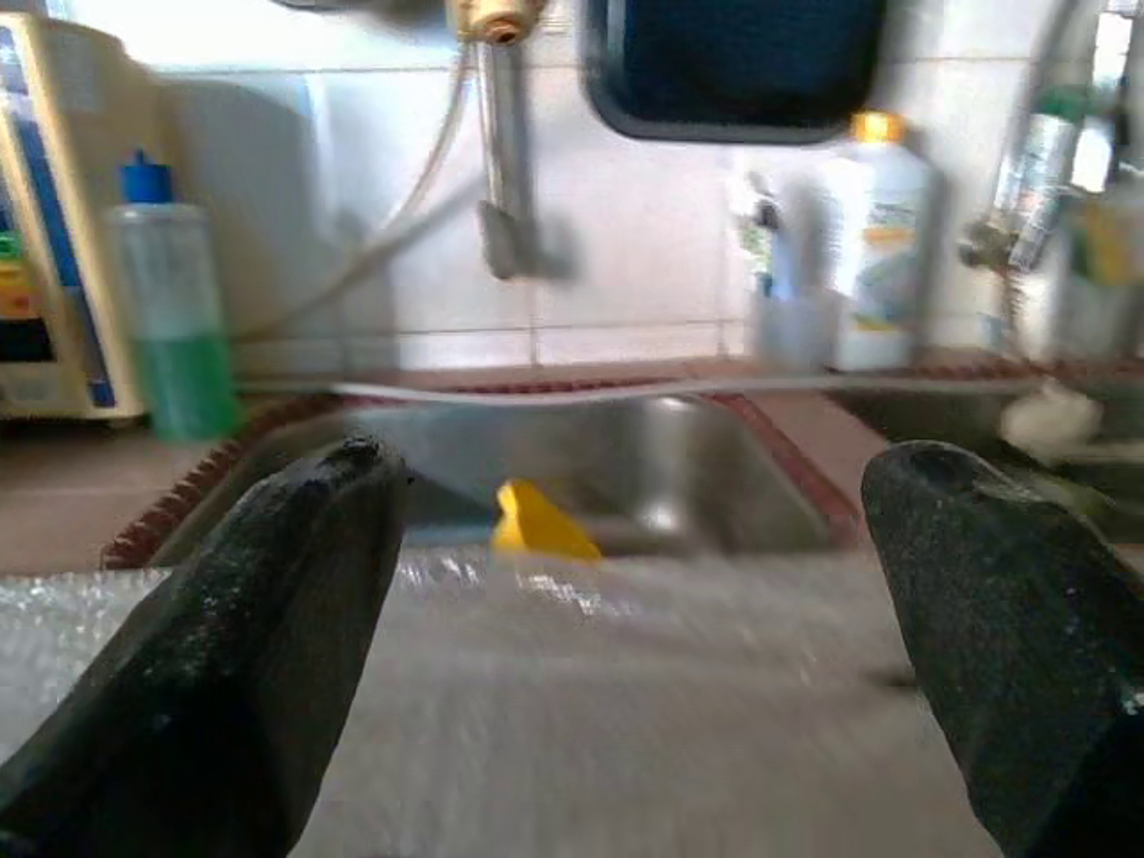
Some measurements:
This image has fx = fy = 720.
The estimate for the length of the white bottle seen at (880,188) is 0.223 m.
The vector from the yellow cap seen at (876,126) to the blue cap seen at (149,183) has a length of 0.577 m.
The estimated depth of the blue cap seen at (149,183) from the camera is 0.485 m.
